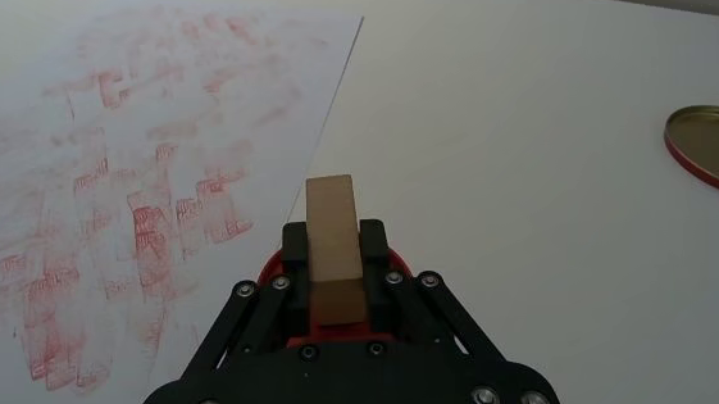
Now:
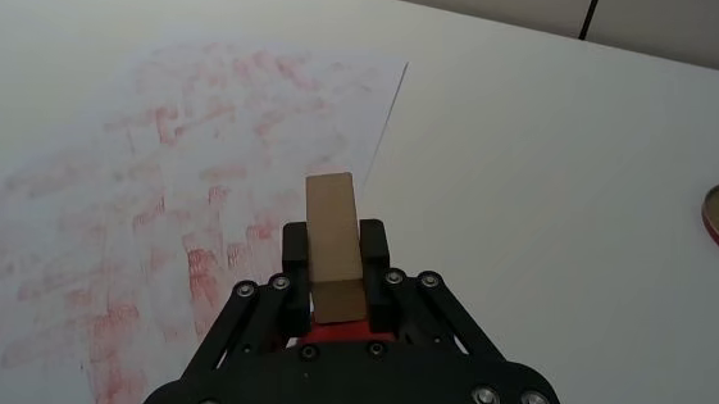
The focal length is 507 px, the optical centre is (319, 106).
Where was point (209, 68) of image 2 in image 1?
[155, 31]
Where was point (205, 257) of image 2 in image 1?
[152, 214]
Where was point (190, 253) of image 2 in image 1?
[135, 211]
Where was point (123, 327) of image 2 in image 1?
[62, 290]
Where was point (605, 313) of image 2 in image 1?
[571, 240]
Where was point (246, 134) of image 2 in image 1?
[196, 92]
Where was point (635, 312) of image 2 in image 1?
[600, 236]
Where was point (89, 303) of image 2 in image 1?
[23, 268]
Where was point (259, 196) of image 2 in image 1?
[210, 151]
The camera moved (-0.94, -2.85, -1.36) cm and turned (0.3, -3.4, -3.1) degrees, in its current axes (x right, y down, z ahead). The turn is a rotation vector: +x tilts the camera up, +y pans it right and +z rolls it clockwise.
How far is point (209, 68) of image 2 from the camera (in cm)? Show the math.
Same point in image 1: (155, 31)
Lens distortion: small
Without the rotation = (155, 31) rotated by (-0.3, 3.4, 3.1) degrees = (192, 27)
Parallax in y = 27 − 68 = -41 px
Pixels from centre = 27 − 106 = -79 px
Depth = (focal length × move down − pixels from centre × move ahead) / parallax = (507 × (-2.85) − (-79) × (-1.36)) / (-41) = (-1444.95 − 107.44) / (-41) = -1552.39 / (-41) = 37.9 cm
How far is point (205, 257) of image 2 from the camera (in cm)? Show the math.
Same point in image 1: (152, 214)
Lens distortion: small
Without the rotation = (152, 214) rotated by (-0.3, 3.4, 3.1) degrees = (179, 207)
Parallax in y = 207 − 257 = -50 px
Pixels from centre = 207 − 106 = 101 px
Depth = (focal length × move down − pixels from centre × move ahead) / parallax = (507 × (-2.85) − 101 × (-1.36)) / (-50) = (-1444.95 − (-137.36)) / (-50) = -1307.59 / (-50) = 26.2 cm
